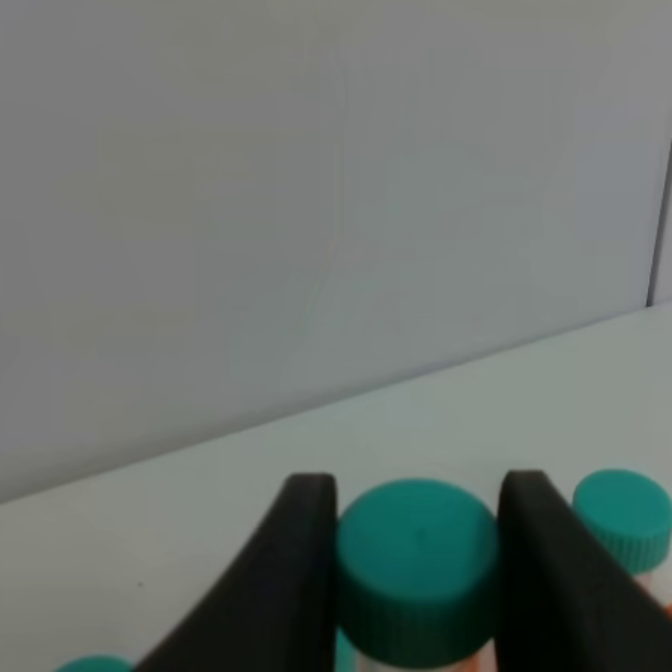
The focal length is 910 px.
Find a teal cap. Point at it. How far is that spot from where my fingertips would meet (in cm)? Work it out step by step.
Where the fingertips would meet: pixel (421, 538), depth ≈ 12.4 cm
Teal cap: pixel (418, 544), depth ≈ 10.7 cm
Ahead = object depth − fingertip depth = 10.7 − 12.4 = -1.7 cm
Right of the fingertips ≈ -0.1 cm
Down from the fingertips ≈ -0.3 cm
Straight-line distance = √(ahead² + right² + down²) = √((-1.7)² + (-0.1)² + (-0.3)²) = 1.7 cm
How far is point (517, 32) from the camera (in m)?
0.36
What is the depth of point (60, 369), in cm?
34.8
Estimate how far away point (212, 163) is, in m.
0.33
